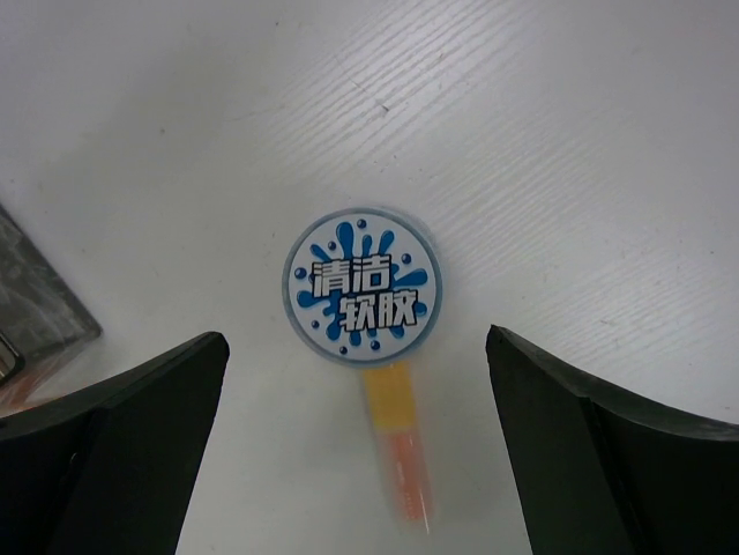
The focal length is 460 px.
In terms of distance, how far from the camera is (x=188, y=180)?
0.252 m

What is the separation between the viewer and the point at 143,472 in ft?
0.314

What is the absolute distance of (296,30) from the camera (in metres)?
0.232

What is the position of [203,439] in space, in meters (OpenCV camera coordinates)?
(-0.048, 0.045, 0.129)

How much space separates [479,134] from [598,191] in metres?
0.065

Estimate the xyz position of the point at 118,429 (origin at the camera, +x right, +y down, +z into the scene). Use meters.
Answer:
(-0.049, 0.028, 0.086)

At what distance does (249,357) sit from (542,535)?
7.67 inches

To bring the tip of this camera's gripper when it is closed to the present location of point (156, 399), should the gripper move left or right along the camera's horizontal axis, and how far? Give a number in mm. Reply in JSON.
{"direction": "left", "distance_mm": 43}

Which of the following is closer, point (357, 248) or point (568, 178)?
point (357, 248)

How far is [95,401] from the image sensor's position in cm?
8.7

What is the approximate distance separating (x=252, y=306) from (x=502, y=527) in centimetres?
19.2

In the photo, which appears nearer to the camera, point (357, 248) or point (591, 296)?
point (357, 248)

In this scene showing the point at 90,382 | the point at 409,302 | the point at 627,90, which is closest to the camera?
the point at 409,302

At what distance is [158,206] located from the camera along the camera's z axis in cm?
25.7

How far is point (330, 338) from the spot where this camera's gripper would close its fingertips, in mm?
35

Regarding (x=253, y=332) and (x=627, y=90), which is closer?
(x=627, y=90)

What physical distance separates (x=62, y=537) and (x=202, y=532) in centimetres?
25.5

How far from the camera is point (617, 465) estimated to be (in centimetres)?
7.2

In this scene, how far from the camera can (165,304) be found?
0.874 feet

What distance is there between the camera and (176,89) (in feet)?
0.804

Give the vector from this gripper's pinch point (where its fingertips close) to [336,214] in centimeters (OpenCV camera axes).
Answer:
(-0.8, -4.5, 2.7)

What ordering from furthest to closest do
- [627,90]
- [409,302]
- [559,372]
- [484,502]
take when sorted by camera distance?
[484,502] > [627,90] > [409,302] > [559,372]

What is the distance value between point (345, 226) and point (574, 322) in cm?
13.7

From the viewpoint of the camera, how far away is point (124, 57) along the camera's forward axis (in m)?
0.246

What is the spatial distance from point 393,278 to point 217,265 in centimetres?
12.7

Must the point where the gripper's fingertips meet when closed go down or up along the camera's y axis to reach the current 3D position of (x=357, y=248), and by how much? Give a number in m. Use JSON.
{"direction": "up", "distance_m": 0.032}

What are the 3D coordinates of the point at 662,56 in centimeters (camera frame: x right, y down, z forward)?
(13.6, -10.5, 21.1)
